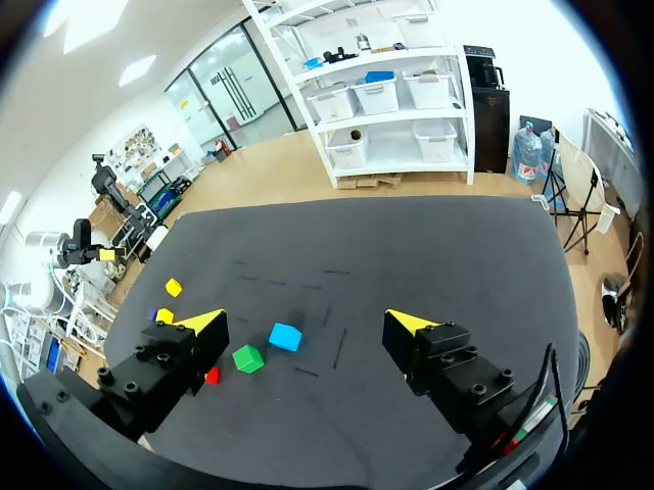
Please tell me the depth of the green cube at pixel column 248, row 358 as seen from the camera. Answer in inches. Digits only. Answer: 10.0
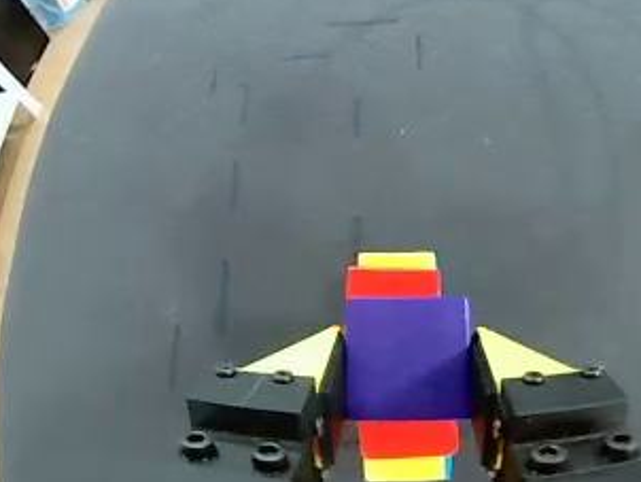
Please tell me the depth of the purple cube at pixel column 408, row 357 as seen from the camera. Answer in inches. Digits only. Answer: 3.8
